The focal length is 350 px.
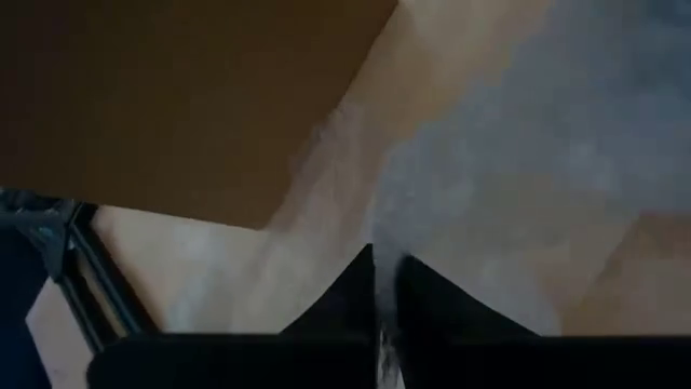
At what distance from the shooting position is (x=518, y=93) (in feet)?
0.851

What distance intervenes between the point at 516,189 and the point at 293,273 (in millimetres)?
195

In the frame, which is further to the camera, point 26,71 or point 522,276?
point 522,276

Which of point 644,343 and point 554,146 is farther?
point 554,146

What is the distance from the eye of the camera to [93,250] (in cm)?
42.1

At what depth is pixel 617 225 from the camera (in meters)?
0.217

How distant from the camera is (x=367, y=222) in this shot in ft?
0.958

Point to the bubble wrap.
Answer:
[380,283]

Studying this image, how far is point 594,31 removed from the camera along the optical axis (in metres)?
0.244

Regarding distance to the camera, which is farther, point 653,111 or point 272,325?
point 272,325

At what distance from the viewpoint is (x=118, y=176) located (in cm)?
21.2

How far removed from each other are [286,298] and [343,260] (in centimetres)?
6.4

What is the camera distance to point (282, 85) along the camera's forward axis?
0.875 feet

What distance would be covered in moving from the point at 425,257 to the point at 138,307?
1.027ft

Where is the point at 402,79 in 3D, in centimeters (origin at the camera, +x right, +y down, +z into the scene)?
(4.7, -10.4, 30.6)

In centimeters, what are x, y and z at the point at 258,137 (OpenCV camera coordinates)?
(-7.2, -4.8, 27.9)

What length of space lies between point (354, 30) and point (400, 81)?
0.057 meters

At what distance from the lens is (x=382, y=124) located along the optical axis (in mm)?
305
